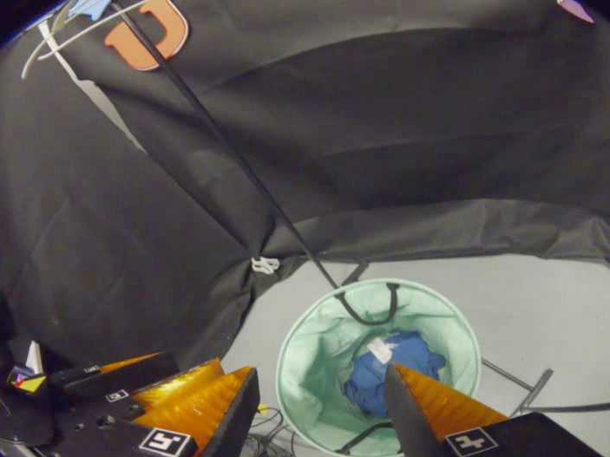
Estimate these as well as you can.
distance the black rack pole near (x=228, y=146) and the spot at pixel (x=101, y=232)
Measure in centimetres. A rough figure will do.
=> 69
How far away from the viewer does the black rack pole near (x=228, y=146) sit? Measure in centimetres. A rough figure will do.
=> 50
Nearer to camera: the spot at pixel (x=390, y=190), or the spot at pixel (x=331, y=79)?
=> spot at pixel (x=331, y=79)
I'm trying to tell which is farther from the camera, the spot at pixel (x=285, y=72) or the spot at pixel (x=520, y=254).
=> spot at pixel (x=520, y=254)
